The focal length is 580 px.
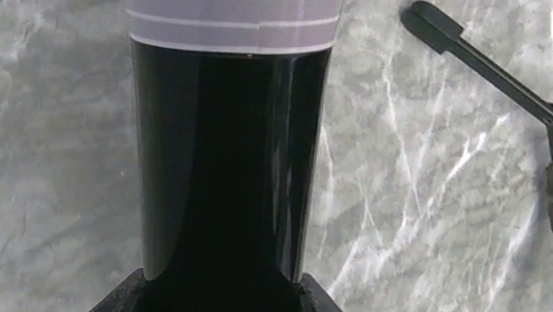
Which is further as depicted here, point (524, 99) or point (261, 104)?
point (524, 99)

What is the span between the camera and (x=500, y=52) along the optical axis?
25.6cm

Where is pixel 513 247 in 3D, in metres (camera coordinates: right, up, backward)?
(0.114, -0.044, -0.279)

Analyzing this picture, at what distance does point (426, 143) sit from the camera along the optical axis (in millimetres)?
247

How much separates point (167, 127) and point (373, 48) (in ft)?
0.498

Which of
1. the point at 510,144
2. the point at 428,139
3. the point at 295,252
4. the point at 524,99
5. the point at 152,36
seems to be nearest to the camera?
the point at 152,36

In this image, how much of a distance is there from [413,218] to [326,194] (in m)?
0.046

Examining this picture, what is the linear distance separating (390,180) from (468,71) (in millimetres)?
57

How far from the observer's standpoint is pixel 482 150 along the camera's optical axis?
26.1 cm

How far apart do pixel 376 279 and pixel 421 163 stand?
0.174 feet

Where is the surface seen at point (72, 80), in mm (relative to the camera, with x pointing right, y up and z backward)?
(-65, 24, -184)

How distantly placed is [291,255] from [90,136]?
0.107 m

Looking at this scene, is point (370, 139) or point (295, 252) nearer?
point (295, 252)

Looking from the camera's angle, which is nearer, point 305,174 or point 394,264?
point 305,174

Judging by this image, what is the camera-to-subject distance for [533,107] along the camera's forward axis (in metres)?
0.224

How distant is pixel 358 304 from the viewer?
9.66 inches

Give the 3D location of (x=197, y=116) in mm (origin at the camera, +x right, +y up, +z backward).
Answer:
(-12, 6, -90)

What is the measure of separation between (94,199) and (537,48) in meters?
0.201

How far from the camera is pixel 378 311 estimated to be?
0.250 meters

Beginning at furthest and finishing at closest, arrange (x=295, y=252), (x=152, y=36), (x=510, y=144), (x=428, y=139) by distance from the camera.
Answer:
(x=510, y=144), (x=428, y=139), (x=295, y=252), (x=152, y=36)

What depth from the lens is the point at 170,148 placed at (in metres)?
0.094

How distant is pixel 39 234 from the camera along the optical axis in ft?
0.610

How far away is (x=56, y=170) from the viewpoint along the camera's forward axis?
186 millimetres
